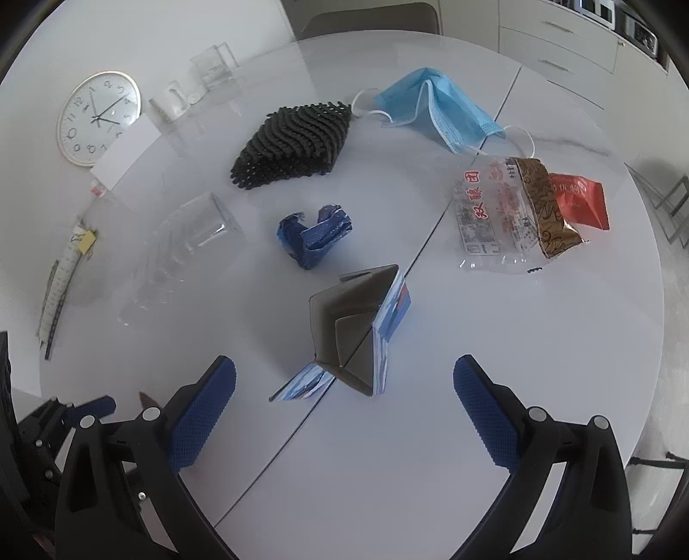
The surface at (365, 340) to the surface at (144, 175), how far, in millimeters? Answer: About 520 millimeters.
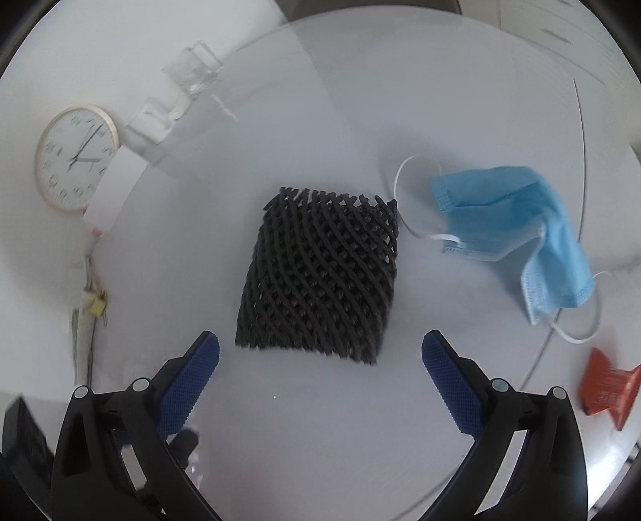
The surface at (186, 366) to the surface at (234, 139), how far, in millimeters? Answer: About 301 millimeters.
